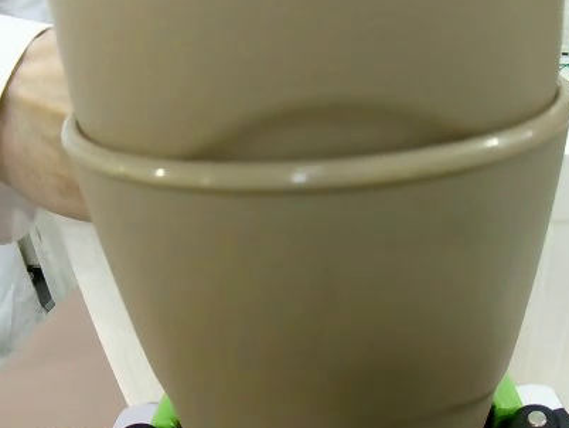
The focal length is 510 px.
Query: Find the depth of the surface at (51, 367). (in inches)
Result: 17.2
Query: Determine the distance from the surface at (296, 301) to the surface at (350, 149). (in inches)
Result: 0.8
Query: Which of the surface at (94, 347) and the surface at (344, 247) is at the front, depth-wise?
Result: surface at (344, 247)
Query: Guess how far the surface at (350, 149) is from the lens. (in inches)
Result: 2.3
